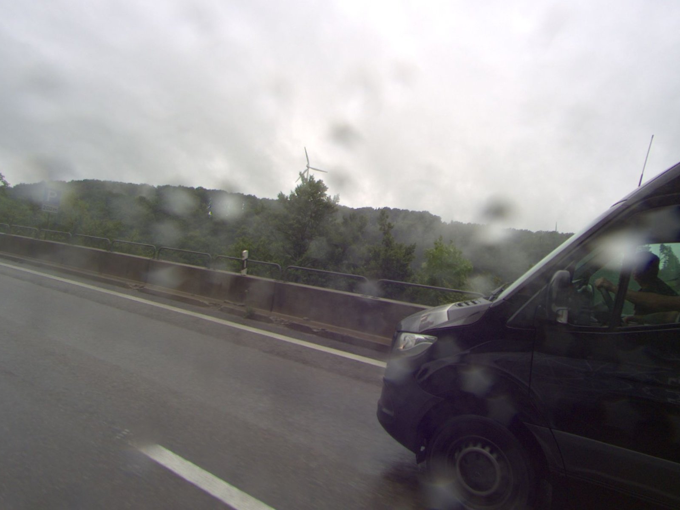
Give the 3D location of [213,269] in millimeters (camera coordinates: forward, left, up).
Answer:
(11349, 3375, -378)

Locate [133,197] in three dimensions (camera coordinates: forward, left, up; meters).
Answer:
(18.46, 8.85, 2.35)

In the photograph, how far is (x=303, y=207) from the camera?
66.4 ft

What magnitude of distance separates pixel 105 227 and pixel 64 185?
429 inches

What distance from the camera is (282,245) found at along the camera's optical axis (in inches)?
811

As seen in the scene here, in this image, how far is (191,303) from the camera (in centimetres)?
1055

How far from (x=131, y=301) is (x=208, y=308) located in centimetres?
171

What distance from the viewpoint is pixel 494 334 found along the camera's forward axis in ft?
8.82

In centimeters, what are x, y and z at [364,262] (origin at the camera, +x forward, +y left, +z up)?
(2062, -121, -36)

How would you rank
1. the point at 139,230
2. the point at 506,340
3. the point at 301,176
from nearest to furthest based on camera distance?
the point at 506,340, the point at 301,176, the point at 139,230

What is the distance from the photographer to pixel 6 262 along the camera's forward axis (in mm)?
15725

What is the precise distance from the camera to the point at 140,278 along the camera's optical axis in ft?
42.2

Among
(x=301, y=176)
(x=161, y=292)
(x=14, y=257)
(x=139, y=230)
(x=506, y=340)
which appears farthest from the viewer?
(x=139, y=230)

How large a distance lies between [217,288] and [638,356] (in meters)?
10.2

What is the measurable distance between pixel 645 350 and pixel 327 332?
21.1 ft

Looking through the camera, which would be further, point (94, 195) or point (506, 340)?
point (94, 195)

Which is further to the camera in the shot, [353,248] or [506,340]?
[353,248]

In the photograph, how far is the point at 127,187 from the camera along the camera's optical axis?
18327 millimetres

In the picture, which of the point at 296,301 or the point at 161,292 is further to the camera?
the point at 161,292

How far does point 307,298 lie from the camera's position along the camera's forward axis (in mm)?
9441

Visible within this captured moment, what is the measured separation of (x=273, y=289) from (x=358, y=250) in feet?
31.6

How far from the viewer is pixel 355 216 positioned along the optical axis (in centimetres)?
2099

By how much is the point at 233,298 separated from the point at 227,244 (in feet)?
42.6
